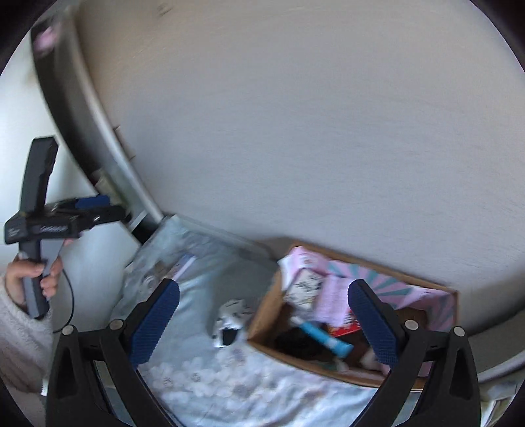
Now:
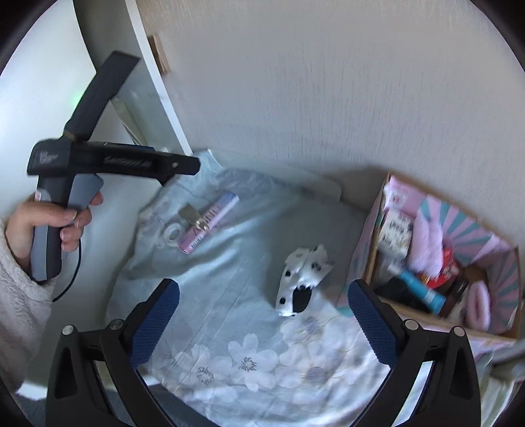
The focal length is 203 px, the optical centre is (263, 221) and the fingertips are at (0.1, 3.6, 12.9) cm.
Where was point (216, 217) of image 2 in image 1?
[178, 272]
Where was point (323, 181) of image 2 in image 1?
[255, 246]
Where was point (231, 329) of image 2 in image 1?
[185, 353]
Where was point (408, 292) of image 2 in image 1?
[309, 339]
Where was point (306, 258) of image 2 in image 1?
[230, 309]
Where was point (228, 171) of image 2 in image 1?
[189, 233]
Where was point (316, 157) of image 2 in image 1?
[245, 229]
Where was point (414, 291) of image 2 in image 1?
[316, 338]
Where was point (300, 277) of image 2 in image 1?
[226, 322]
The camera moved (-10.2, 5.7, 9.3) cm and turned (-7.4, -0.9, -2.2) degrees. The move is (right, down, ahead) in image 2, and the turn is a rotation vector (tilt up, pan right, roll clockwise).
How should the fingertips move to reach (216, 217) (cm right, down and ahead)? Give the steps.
Same point in image 1: (178, 272)
Lens distortion: too large to triangulate
Depth ≈ 30.9 cm
Right of the camera ≈ -7.3 cm
Down from the camera ≈ -0.7 cm
Offset = (right, down, depth) − fingertips = (-7.3, -0.7, 30.9) − (0.1, 3.6, 12.9) = (-7.4, -4.3, 18.0) cm
If I closed now, would that point be between the fingertips? no
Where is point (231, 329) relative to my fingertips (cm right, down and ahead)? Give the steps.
Same point in image 1: (185, 353)
Lens distortion: too large to triangulate
Depth ≈ 22.4 cm
Right of the camera ≈ -4.0 cm
Down from the camera ≈ 13.3 cm
Offset = (right, down, depth) − fingertips = (-4.0, 13.3, 22.4) − (0.1, 3.6, 12.9) = (-4.1, 9.7, 9.5) cm
If I closed now, would that point be between the fingertips? no
